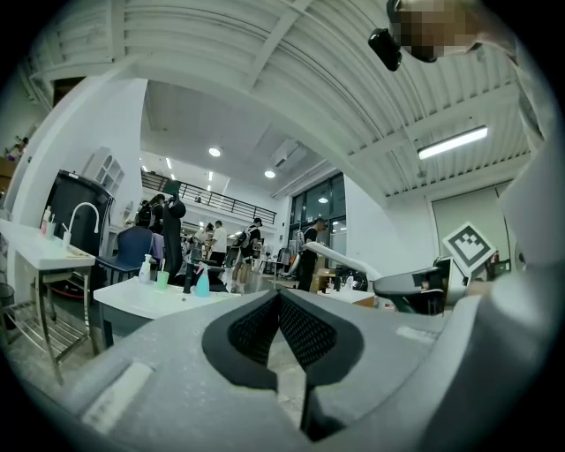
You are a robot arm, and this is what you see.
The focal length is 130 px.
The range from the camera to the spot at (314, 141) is 160.0cm.
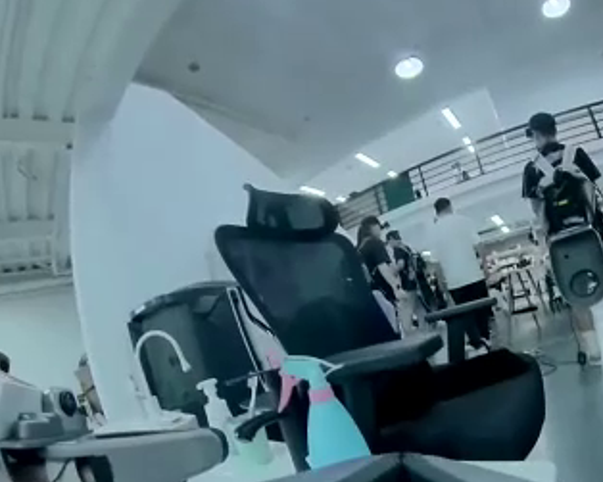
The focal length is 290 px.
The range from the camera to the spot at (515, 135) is 429.7cm.
